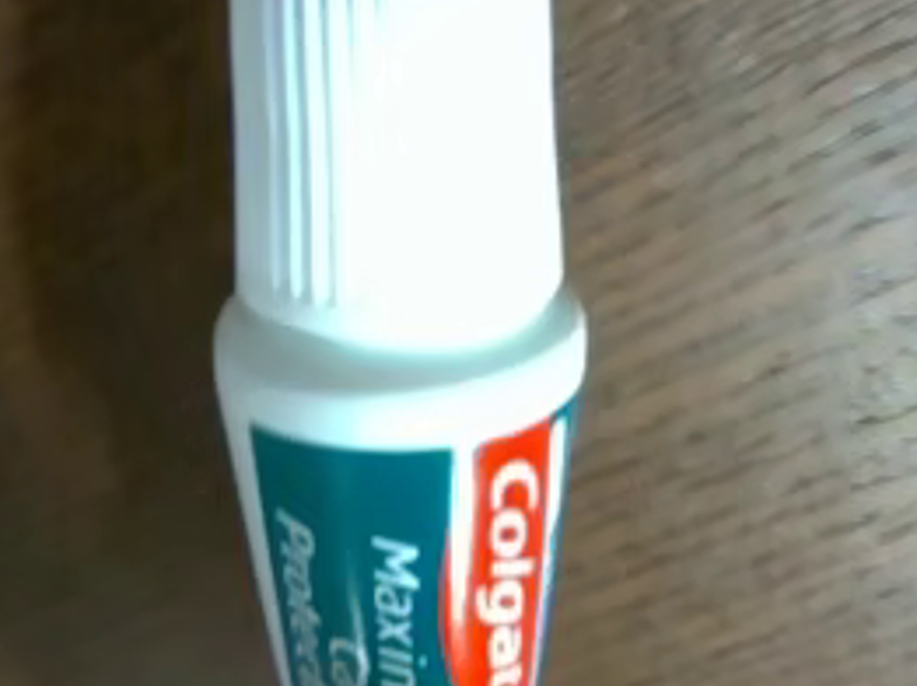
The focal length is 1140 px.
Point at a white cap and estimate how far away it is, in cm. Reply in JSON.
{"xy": [390, 19], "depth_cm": 5.5}
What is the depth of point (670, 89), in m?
0.075
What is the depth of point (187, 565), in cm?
9.5
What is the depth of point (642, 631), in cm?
10.0
